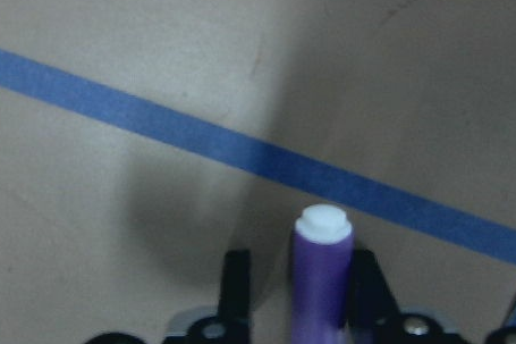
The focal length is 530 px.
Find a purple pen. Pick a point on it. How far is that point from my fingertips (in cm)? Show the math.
Where the fingertips would meet: pixel (299, 282), depth ≈ 16.0 cm
Purple pen: pixel (324, 233), depth ≈ 14.2 cm
Forward = object depth - fingertip depth = 14.2 - 16.0 = -1.8 cm
Right of the fingertips ≈ 0.6 cm
Down from the fingertips ≈ -2.0 cm
Distance = √(forward² + right² + down²) = √((-1.8)² + 0.6² + (-2.0)²) = 2.8 cm
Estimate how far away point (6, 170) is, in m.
0.15
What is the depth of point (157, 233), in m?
0.15
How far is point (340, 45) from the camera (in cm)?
14.4
